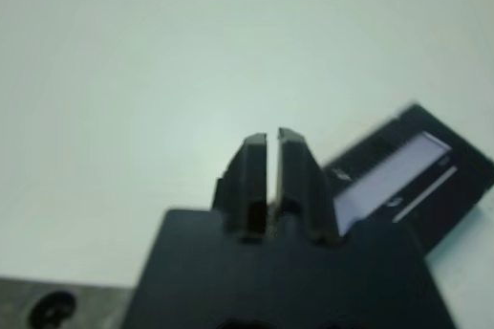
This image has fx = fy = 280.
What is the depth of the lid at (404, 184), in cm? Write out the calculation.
Actual span ≈ 5.8 cm
Opposite edges: (360, 140), (450, 230)
Span in the image = √((450 - 360)² + (230 - 140)²) = 127 px
Distance from the camera = focal length × actual span / span in the image = 280 × 5.8 / 127 = 12.8 cm
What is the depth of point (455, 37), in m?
0.227
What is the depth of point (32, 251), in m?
0.137
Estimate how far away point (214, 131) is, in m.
0.180
